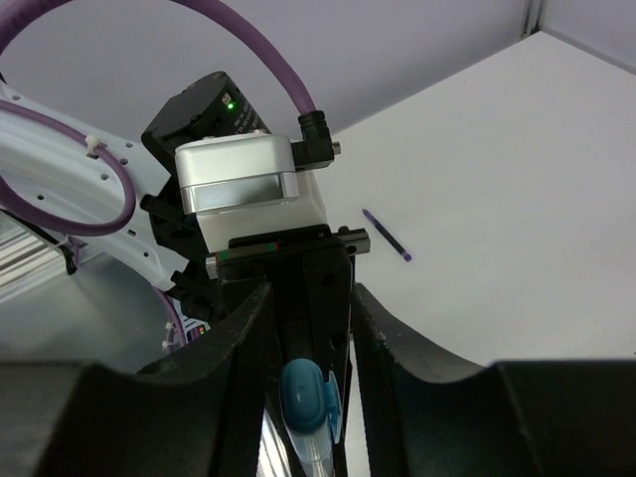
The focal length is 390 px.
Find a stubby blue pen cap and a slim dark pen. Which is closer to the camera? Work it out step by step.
Stubby blue pen cap: at (303, 401), depth ~ 11.6 cm
Slim dark pen: at (372, 219), depth ~ 59.2 cm
Compare the depths: 11.6 < 59.2
Answer: stubby blue pen cap
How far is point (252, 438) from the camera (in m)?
0.10
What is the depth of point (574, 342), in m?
0.43
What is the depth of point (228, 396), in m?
0.07
